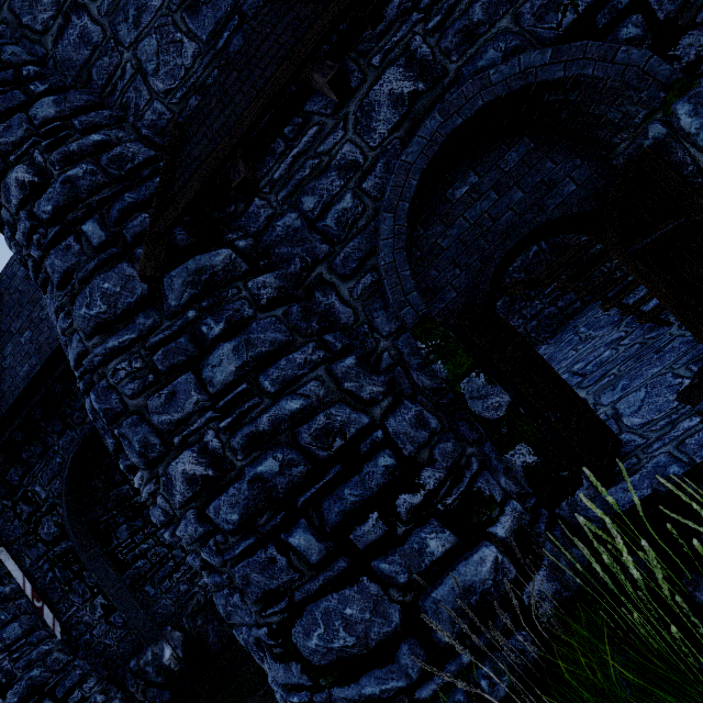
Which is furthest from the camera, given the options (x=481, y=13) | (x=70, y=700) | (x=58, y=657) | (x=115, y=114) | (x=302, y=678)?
(x=58, y=657)

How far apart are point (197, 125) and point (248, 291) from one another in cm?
192

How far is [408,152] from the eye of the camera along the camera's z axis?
12.3 ft

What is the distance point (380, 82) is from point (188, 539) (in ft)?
17.3

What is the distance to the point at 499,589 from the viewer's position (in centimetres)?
315

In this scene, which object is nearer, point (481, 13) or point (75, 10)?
point (481, 13)

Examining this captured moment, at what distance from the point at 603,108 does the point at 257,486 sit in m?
5.24

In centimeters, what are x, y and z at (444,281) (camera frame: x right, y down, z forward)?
(128, -96, 484)

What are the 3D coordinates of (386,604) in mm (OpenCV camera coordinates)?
(310, 2265, 3145)

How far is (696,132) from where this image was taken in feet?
10.5

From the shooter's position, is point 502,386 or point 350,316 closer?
point 350,316

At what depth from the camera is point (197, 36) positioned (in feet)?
14.0

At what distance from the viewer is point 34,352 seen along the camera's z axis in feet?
29.2

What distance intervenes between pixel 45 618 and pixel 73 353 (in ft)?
31.7

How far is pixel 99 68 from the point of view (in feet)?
15.1

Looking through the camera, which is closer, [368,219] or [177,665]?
[368,219]

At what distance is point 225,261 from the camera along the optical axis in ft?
13.2

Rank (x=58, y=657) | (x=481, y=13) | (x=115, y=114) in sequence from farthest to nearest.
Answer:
1. (x=58, y=657)
2. (x=115, y=114)
3. (x=481, y=13)

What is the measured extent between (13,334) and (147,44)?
8.37 metres

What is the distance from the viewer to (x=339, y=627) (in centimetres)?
313

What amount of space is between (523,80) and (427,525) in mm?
4408

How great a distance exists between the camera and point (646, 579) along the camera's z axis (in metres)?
2.88

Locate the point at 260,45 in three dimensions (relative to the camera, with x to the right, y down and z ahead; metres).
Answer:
(-0.96, -3.23, 3.71)
